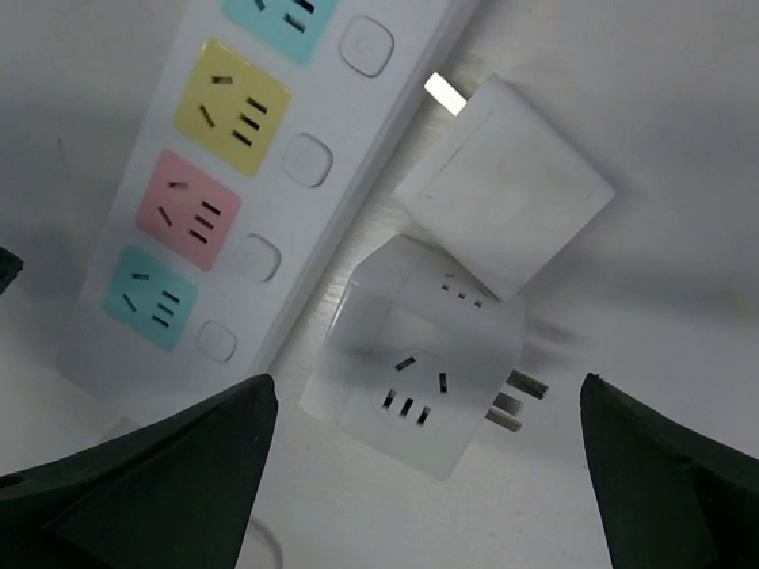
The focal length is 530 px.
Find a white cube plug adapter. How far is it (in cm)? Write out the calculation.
Location: (502, 190)
Edges: (428, 232), (542, 118)
Apparent size = sqrt((542 - 428)**2 + (232 - 118)**2) = 161 px
Real size ~ 5.2 cm
Distance = focal length * real size / apparent size = 530 * 5.2 / 161 = 17.1 cm
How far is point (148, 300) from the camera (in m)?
0.211
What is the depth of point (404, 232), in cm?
21.7
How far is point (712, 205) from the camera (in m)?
0.196
